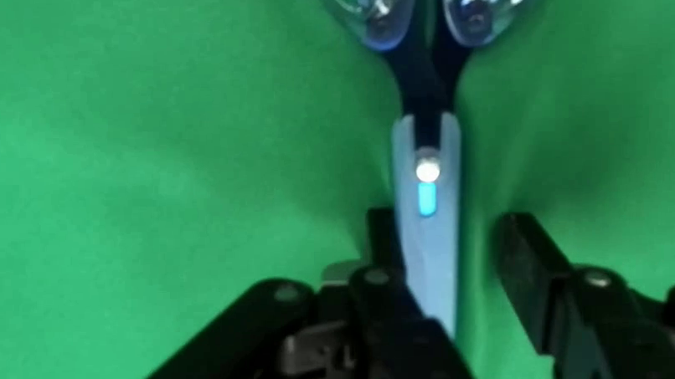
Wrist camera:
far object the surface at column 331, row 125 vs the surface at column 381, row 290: surface at column 331, row 125
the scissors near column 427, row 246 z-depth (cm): 15.6
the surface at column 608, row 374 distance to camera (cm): 9.3
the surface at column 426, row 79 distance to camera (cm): 14.4
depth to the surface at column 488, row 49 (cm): 14.4
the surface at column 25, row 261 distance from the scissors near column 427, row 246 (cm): 11.0
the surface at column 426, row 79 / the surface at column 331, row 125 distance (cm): 2.6
